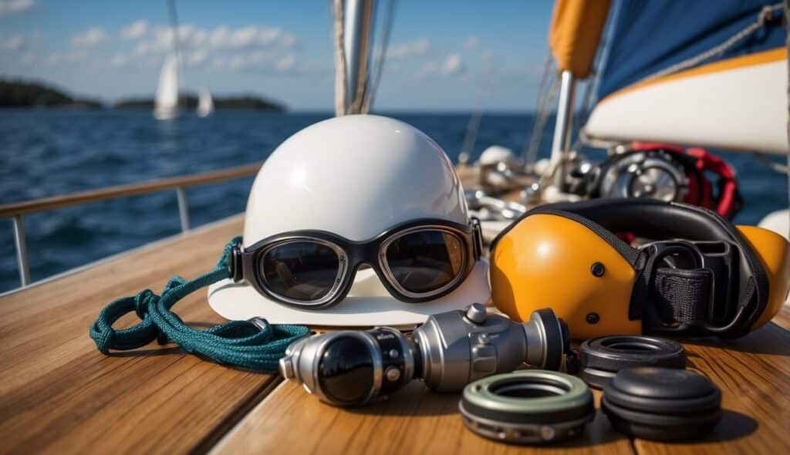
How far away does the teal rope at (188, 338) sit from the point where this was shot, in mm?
785 millimeters
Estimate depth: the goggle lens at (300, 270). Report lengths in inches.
33.6 inches
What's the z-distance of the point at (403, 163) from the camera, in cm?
87.7 centimeters
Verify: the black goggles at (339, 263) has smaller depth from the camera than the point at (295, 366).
no
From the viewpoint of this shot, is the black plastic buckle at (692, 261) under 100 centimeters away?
yes
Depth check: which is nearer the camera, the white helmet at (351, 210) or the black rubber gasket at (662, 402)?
the black rubber gasket
